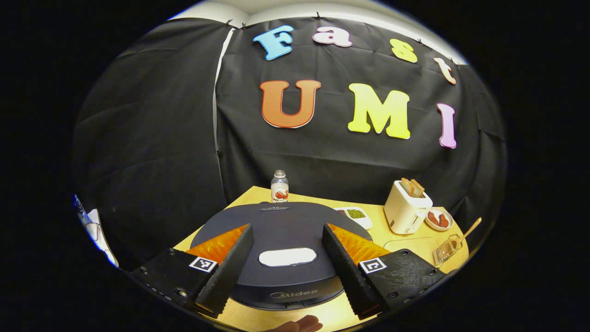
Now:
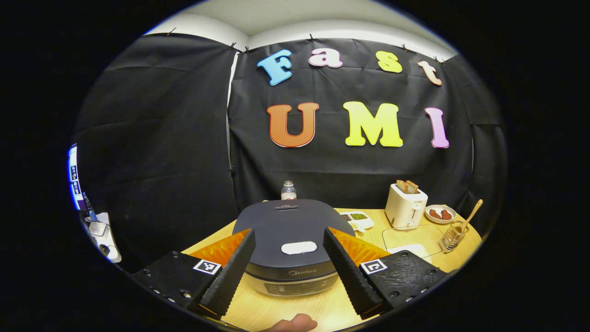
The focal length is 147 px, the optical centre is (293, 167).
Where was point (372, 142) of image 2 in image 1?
[378, 130]
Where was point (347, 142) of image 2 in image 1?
[350, 127]
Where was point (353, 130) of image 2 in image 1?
[358, 114]
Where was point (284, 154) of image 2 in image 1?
[277, 135]
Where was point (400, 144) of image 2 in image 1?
[407, 136]
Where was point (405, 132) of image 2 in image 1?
[414, 124]
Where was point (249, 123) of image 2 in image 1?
[239, 101]
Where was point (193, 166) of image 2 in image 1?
[177, 150]
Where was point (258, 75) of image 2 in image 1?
[253, 50]
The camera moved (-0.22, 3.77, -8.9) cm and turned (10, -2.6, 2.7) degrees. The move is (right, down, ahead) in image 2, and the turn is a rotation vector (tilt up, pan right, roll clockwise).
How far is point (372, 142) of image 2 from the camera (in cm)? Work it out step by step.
Match in image 1: (378, 130)
Lens distortion: too large to triangulate
Depth ≈ 66.9 cm
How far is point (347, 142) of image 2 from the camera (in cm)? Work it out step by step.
Match in image 1: (350, 127)
Lens distortion: too large to triangulate
Depth ≈ 70.6 cm
